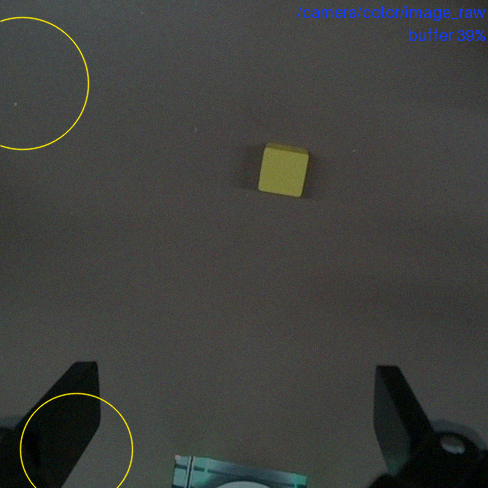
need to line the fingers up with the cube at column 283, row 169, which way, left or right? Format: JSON {"value": "right"}
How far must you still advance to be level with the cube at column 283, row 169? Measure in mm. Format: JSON {"value_mm": 370}
